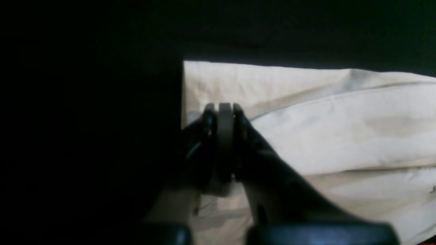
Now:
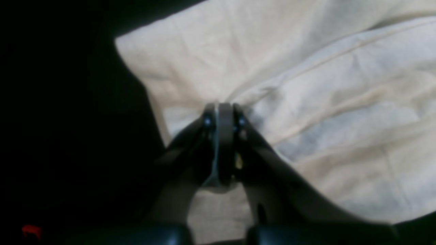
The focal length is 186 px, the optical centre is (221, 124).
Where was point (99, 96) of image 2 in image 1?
[123, 124]
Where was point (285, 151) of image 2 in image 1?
hidden
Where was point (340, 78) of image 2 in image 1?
[326, 163]
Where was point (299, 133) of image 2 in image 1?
hidden
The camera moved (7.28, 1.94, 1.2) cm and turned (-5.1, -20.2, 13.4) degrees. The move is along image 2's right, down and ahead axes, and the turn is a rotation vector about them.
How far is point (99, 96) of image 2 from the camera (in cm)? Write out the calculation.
Match in image 1: (123, 124)
Lens distortion: small
Without the rotation = (123, 124) rotated by (5.1, 20.2, -13.4) degrees = (196, 121)
Parallax in x = 196 − 99 = 97 px
Pixels from centre = 196 − 221 = -25 px
Depth = (focal length × move right − pixels from centre × move ahead) ÷ parallax = (186 × 7.28 − (-25) × 1.2) ÷ 97 = (1354.08 − (-30)) ÷ 97 = 1384.08 ÷ 97 = 14.3 cm
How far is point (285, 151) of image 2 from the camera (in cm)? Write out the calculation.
Match in image 1: hidden, so can't triangulate
Depth by eye ≈ 11.5 cm
